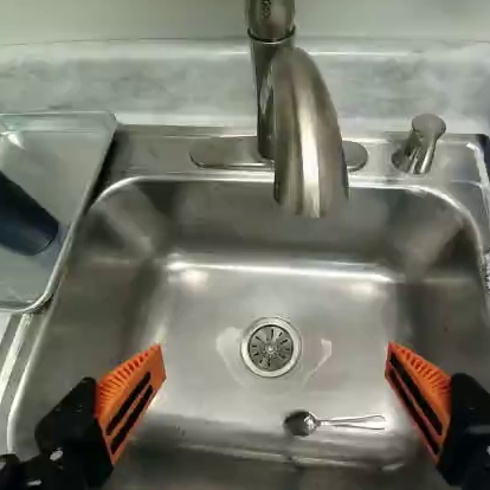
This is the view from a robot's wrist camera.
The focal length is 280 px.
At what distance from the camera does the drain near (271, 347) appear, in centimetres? 55.9 centimetres
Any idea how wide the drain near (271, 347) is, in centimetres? 11.6 centimetres
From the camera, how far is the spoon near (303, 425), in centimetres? 48.8 centimetres
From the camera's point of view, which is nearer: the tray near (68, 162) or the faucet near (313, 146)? The faucet
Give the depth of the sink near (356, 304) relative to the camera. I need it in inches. 21.9 inches
